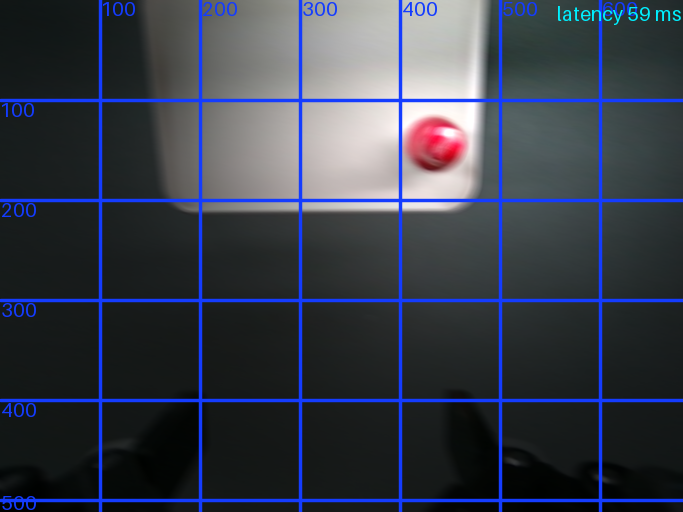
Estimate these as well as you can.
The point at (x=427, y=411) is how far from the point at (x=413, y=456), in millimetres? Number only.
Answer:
77
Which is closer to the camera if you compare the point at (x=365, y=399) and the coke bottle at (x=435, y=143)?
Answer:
coke bottle at (x=435, y=143)
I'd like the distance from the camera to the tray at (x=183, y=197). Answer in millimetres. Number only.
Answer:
516
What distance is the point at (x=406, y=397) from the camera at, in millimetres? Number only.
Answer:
567
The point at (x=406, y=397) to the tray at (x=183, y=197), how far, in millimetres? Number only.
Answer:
397
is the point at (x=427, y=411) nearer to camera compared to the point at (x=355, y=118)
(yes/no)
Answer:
no
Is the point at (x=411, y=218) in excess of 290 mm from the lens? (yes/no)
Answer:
yes
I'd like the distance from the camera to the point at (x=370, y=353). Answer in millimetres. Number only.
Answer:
554
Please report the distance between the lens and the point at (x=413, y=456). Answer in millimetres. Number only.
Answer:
589
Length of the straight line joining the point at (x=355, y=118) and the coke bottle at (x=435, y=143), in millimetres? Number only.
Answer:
193
